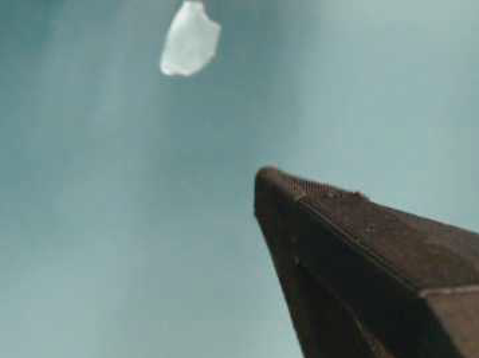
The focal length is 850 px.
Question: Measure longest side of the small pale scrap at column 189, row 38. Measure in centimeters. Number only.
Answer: 1.8

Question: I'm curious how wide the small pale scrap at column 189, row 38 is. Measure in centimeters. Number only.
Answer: 1.2

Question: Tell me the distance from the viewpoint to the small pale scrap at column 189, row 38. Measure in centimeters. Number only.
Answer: 20.0

